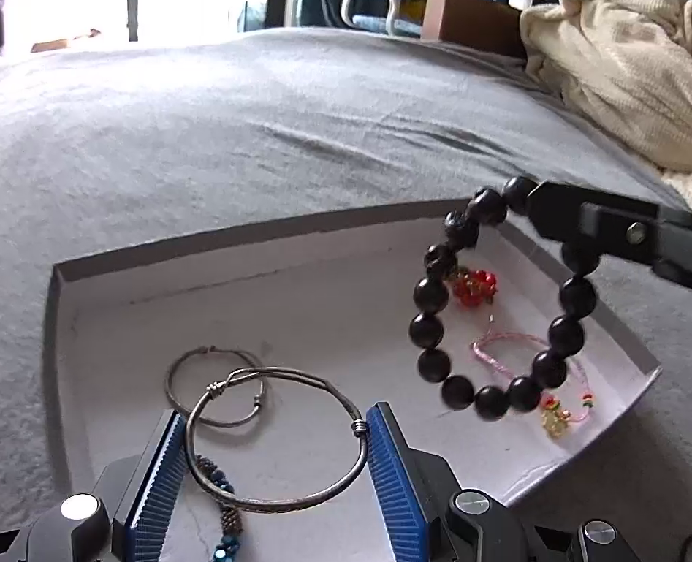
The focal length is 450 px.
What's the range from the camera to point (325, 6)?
1.983 m
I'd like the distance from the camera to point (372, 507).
0.165 m
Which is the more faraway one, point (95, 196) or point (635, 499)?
Point (95, 196)
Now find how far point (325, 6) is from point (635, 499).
2.353 m
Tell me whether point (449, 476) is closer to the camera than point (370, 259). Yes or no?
Yes
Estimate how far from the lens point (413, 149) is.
0.485 m
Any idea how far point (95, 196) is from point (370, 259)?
0.219 m
